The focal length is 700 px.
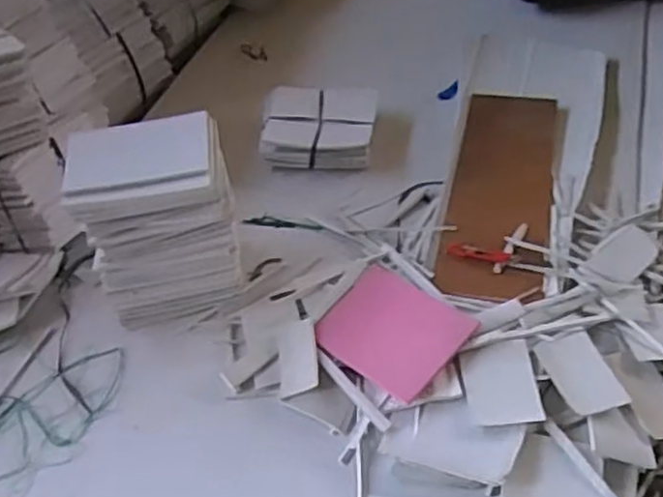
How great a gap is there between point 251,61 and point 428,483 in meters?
1.42

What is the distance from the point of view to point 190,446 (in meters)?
1.29

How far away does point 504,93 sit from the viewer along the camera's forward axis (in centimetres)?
182.0

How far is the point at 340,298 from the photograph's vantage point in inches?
56.60

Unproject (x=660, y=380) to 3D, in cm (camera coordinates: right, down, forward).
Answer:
(60.9, 24.4, 128.7)

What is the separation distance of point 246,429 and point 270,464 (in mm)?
81

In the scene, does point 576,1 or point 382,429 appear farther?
point 576,1

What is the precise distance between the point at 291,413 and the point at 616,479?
0.57 m

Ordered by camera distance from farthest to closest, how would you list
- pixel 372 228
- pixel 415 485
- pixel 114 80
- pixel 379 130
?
pixel 114 80 → pixel 379 130 → pixel 372 228 → pixel 415 485

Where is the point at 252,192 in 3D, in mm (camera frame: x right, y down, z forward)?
(-198, -139, 1747)

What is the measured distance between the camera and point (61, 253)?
161.3 centimetres

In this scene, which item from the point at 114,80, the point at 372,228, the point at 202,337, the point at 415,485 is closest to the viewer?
the point at 415,485

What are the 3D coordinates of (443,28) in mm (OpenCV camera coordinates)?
(351, -688, 2169)

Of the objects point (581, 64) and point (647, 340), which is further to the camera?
point (581, 64)

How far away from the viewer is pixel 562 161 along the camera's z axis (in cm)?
165.5

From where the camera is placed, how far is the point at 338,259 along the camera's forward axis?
152.5cm

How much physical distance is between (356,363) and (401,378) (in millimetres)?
95

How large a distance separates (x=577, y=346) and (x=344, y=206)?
0.64m

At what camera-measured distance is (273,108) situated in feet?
5.92

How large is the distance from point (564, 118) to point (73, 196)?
1191 millimetres

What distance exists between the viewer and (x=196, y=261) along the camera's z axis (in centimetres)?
141.1

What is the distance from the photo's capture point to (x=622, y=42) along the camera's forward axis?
2029 mm

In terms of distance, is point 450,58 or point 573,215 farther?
point 450,58
